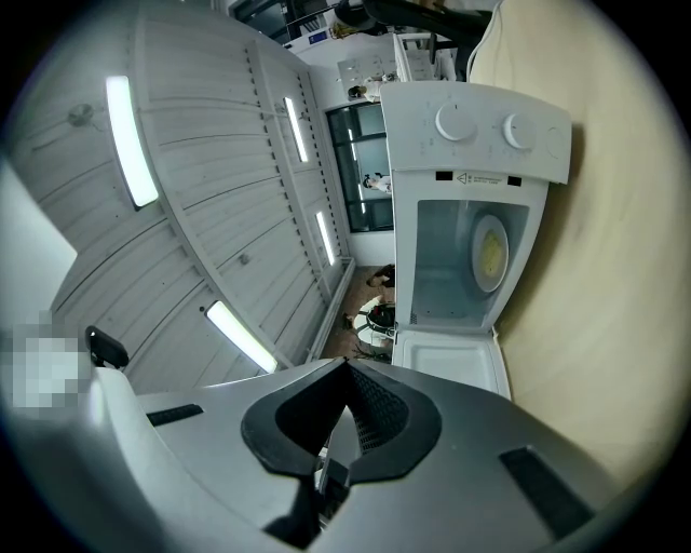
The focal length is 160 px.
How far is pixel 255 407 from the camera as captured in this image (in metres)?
0.048

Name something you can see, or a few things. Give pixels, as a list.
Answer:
- plate [491,256]
